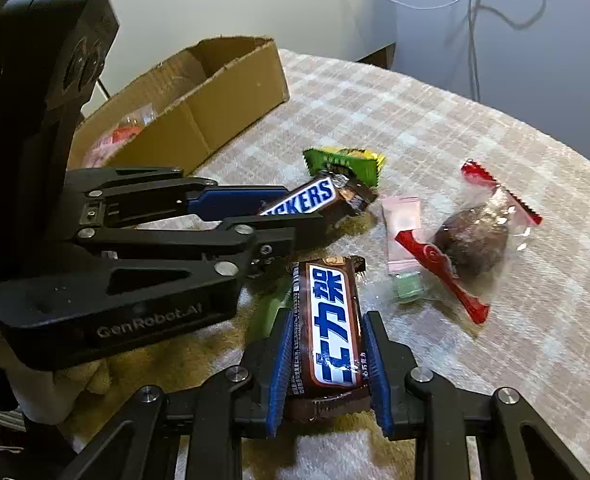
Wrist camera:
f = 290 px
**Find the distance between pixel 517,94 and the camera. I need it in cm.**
42.6 centimeters.

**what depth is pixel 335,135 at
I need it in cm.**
21.2 centimeters.

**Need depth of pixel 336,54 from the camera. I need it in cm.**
50.8 centimeters.

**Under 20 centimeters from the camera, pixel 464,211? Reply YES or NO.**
YES.

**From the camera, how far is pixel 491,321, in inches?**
4.5 inches.

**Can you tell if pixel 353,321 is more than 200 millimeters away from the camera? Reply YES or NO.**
NO.

